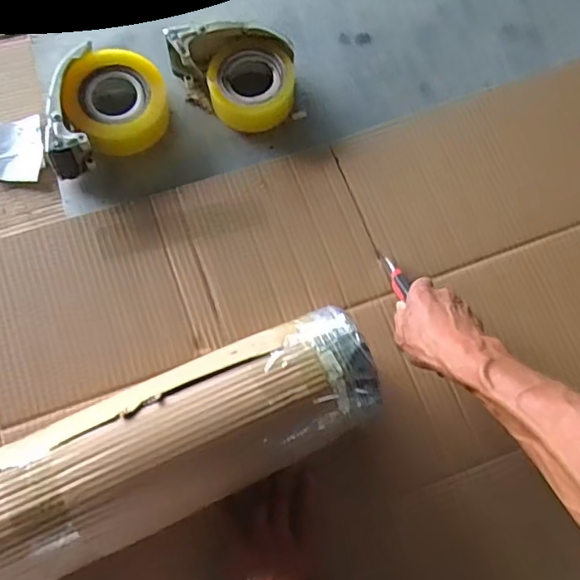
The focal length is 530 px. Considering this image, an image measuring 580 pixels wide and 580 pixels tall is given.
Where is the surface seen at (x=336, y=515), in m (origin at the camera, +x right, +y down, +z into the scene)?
(0.052, 0.251, 0.591)

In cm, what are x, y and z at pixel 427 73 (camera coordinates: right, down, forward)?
(18.7, -29.6, 72.6)

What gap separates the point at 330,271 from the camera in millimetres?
652

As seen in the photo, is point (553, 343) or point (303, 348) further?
point (553, 343)

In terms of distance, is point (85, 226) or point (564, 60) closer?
point (85, 226)

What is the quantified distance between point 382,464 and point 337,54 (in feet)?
1.755

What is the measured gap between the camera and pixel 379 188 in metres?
0.679

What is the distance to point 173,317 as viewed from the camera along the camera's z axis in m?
0.621

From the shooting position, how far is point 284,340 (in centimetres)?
51.5

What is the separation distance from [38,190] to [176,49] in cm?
24.1

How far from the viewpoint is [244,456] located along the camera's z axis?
1.647 ft

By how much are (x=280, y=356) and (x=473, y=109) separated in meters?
0.450

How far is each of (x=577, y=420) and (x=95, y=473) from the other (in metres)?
0.381

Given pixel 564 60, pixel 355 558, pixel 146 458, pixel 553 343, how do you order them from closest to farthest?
pixel 146 458
pixel 355 558
pixel 553 343
pixel 564 60

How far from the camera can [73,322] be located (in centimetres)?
60.4

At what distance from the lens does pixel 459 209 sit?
2.203ft

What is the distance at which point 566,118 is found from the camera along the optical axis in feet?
2.377

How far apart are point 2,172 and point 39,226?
0.334ft

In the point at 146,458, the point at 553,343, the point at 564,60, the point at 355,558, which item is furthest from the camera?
the point at 564,60

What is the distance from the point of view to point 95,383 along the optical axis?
593mm

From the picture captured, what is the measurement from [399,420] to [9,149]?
0.574 m

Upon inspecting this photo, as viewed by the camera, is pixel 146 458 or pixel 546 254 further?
pixel 546 254

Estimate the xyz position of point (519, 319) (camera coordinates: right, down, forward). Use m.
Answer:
(0.279, 0.036, 0.648)
